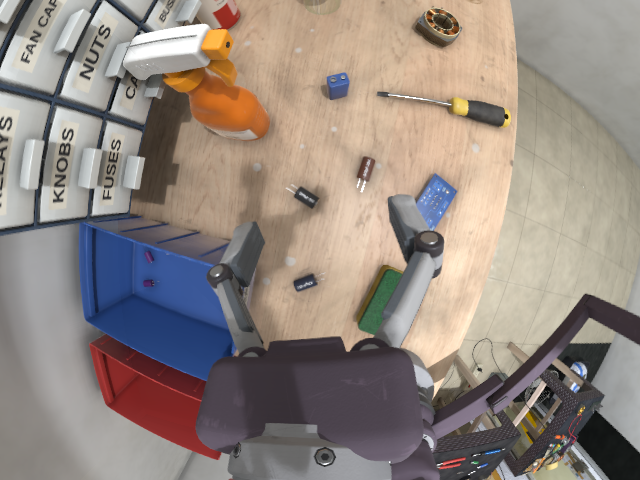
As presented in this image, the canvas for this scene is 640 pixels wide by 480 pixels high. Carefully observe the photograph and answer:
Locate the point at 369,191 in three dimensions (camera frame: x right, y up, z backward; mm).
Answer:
(67, 65, -339)

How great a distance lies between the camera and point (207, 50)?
0.114 m

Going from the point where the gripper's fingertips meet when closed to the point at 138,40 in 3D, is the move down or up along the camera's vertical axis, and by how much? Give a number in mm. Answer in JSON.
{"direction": "up", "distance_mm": 134}

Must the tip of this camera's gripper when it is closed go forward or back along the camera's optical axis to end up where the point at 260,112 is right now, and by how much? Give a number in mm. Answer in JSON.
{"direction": "forward", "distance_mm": 144}

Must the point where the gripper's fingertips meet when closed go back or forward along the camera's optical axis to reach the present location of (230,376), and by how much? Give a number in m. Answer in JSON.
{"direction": "back", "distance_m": 0.074}

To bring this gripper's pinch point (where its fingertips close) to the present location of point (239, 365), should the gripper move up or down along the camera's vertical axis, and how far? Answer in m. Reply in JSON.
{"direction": "down", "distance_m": 0.037}

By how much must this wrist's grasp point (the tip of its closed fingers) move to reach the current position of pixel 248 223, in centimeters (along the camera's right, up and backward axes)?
(-4.0, 0.3, -0.5)

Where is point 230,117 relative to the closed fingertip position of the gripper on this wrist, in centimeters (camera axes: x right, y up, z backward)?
(-9.4, 12.2, -10.7)

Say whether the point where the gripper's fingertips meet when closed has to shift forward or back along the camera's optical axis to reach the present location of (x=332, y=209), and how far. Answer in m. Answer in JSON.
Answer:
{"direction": "forward", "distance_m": 0.215}

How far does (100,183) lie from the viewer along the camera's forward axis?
0.521 ft

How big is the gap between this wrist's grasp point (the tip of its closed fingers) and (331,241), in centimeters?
22.2

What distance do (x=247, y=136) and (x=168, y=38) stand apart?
19.4 centimetres

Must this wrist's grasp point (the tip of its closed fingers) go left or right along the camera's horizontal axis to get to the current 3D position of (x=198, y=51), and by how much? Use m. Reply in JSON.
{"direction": "left", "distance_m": 0.074}

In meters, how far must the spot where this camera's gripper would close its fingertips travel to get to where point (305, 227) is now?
0.221

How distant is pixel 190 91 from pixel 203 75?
0.065 feet

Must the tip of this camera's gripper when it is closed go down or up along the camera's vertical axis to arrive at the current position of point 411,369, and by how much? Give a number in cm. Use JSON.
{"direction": "down", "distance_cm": 3.4}

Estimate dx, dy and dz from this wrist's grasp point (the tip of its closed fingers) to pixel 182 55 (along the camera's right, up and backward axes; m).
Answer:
(-0.085, 0.107, 0.017)

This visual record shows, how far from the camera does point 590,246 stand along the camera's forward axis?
1184 millimetres

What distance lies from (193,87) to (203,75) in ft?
0.043

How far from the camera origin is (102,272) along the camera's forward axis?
288 millimetres
